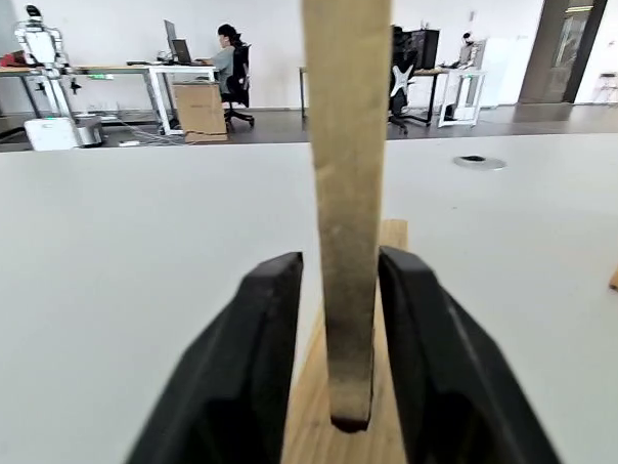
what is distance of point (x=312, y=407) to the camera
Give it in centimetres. About 10.0 cm
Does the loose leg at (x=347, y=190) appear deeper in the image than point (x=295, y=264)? Nope
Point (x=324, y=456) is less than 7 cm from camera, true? Nope
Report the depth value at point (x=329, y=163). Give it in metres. About 0.065 m
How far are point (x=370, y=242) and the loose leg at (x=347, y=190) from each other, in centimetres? About 1.4 cm
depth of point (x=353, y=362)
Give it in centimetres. About 8.8 cm
